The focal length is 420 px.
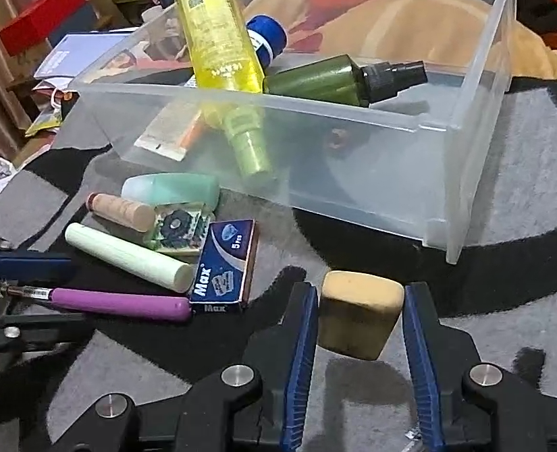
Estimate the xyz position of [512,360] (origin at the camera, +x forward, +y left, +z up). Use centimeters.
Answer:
(14.0, -8.9, -5.5)

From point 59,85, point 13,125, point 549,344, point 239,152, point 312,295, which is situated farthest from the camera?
point 13,125

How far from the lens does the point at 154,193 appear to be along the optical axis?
0.24m

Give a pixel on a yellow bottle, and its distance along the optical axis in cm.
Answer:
(218, 43), 24.3 cm

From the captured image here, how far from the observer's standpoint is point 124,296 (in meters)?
0.21

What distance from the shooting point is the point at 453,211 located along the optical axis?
0.15 metres

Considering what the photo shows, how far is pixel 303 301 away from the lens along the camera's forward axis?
4.41 inches

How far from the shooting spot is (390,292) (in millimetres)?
119

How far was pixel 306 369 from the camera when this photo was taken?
93 mm

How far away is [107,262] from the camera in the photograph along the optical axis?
24.0 centimetres

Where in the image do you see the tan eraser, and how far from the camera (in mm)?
(361, 314), 121 mm

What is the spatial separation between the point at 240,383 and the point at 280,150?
119 mm

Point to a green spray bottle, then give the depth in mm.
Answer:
(343, 78), 211 mm

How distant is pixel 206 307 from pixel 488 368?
0.14 metres

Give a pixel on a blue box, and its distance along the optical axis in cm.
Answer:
(225, 262), 20.3 cm

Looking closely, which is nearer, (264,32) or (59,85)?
(264,32)

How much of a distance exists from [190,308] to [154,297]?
2.0 centimetres

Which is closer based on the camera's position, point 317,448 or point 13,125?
point 317,448

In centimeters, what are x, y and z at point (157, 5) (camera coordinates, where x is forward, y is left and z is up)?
(110.8, 39.4, 65.1)

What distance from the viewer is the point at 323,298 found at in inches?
4.81

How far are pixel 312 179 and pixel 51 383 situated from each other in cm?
18.0

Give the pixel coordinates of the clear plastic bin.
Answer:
(451, 178)
